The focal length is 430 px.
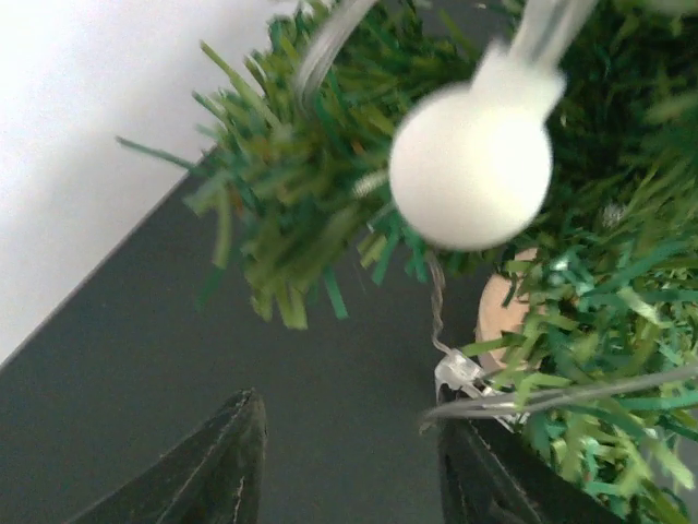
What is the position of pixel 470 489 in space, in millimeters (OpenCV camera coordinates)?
(22, 40, 77)

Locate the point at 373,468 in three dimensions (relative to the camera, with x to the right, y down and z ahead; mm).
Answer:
(14, 128, 268)

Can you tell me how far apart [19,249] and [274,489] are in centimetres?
27.5

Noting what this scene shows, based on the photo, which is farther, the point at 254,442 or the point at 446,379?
the point at 446,379

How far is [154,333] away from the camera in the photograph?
348mm

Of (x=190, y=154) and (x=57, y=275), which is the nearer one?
(x=57, y=275)

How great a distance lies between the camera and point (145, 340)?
34.7 centimetres

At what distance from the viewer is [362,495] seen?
26.2 centimetres

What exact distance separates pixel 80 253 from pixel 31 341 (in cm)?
8.8

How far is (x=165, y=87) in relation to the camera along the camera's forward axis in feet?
1.216

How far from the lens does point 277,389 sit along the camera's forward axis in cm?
30.4

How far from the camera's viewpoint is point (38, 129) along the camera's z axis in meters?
0.311

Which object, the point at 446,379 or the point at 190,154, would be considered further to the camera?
the point at 190,154

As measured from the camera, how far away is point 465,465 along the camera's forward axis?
78 millimetres

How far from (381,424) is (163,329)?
0.193m

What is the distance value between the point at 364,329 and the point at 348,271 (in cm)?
5.0

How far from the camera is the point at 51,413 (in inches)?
13.21
